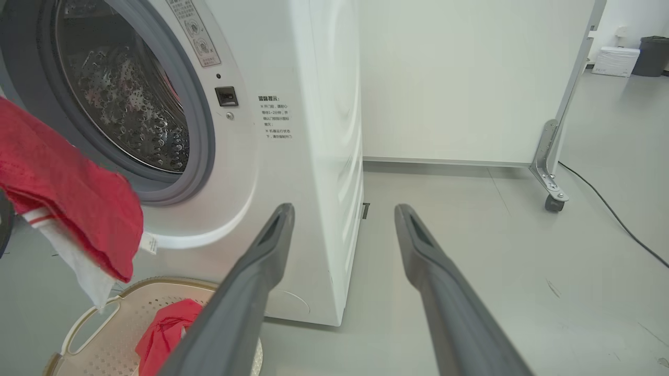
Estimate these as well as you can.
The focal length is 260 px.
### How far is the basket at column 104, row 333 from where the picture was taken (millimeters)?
415 mm.

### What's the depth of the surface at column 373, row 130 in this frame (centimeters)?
87.6 cm.

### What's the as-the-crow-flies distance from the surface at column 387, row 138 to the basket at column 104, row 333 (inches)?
34.1 in.

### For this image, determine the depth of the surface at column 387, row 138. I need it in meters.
0.883 m.

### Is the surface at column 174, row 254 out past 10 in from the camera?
Yes.

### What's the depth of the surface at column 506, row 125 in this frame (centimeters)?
77.3 cm.

